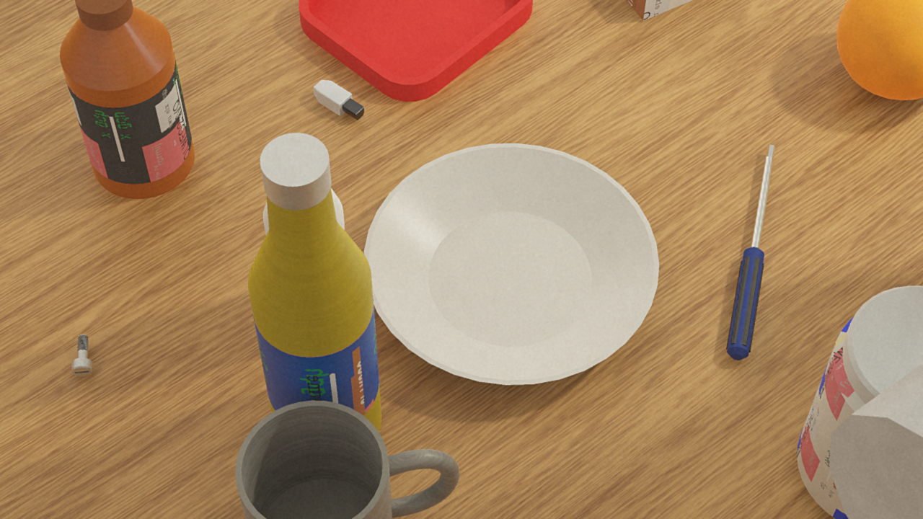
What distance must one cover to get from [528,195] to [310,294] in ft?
0.84

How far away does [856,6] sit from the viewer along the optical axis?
0.97 metres

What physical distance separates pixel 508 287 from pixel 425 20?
222 millimetres

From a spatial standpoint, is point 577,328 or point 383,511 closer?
point 383,511

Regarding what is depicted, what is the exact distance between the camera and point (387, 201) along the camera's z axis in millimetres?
928

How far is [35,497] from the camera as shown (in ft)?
2.76

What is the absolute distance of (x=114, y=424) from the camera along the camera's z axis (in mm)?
868

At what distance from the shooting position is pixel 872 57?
96.4cm

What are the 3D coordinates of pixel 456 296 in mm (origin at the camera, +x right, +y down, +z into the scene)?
(-3, 22, 914)

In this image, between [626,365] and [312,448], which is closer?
[312,448]

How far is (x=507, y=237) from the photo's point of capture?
93.9 centimetres

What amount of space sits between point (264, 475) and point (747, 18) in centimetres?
46.9

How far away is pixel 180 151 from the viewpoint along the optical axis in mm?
947

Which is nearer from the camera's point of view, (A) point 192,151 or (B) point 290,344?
(B) point 290,344

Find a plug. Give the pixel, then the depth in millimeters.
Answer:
[337,99], 990 millimeters

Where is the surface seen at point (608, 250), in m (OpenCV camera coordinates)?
(0.087, -0.005, 0.926)

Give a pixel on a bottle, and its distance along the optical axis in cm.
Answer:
(311, 288), 72.6 cm

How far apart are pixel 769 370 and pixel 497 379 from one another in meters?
0.16

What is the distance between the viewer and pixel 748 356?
896 mm
